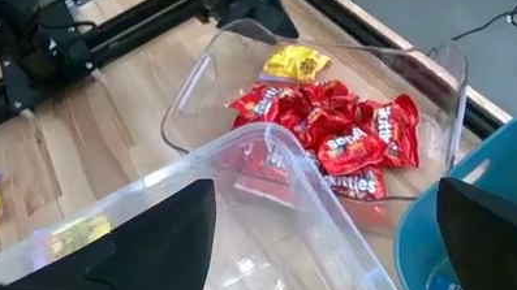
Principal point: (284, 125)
Along the camera's axes (x right, y down, z forward), how many inches is the yellow packet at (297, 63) from the gripper's fingertips in x, in y, and in z? Make each value positive if it lies on that axis's positive side of the fingertips.
(-0.1, -3.7, 16.4)
